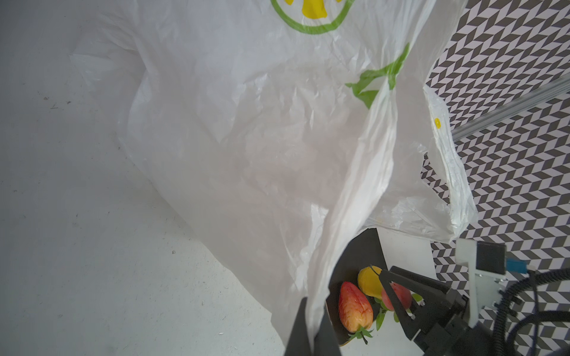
- How far does pixel (468, 136) sit from pixel (123, 206) in centimetres? Just the number.
= 100.5
- Looking at this photo, what's the depth of pixel (468, 136) in centimetres? Just the number.
= 75.4
- Distance of pixel (120, 307) from the lens in centimetres? Just the number.
= 20.0
- Pixel (317, 13): more than 7 centimetres from the lens or not?
= yes
